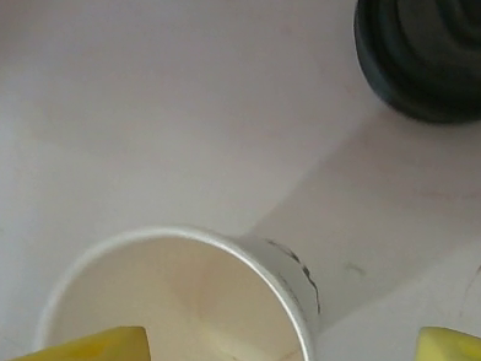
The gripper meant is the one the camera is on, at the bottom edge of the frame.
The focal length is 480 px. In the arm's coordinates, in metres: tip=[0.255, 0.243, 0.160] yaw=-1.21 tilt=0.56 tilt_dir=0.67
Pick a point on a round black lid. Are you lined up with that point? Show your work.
Round black lid: pixel (477, 1)
Going straight down, the gripper lands at: (339, 266)
Gap right in the image ≈ 0.057 m
Gap up in the image ≈ 0.107 m
Image right, in the arm's axes = (cos(yaw), sin(yaw)) = (cos(-1.21), sin(-1.21)) = (0.353, -0.936)
Image up, in the arm's axes = (-sin(yaw), cos(yaw)) = (0.936, 0.353)
Move = gap right × image right + gap up × image up = 0.057 × (0.353, -0.936) + 0.107 × (0.936, 0.353) = (0.120, -0.016) m
New position = tip + move = (0.255, 0.243) + (0.120, -0.016) = (0.375, 0.227) m
Distance to move = √(0.120² + (-0.016)²) = 0.121 m
Lined up (within 0.02 m)? 0.121 ≥ 0.02, so no
